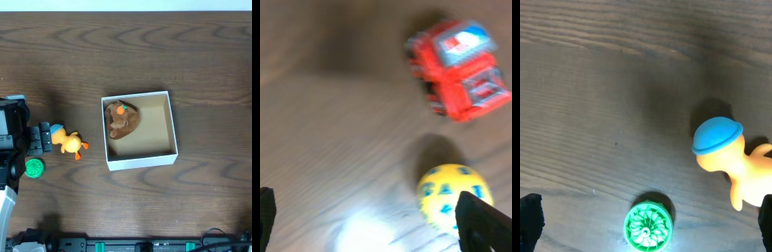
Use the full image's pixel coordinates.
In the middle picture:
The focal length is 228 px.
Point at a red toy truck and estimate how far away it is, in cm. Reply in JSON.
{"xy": [462, 70], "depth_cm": 19.3}
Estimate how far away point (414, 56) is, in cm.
25.0
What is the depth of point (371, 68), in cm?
25.8
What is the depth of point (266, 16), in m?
0.27
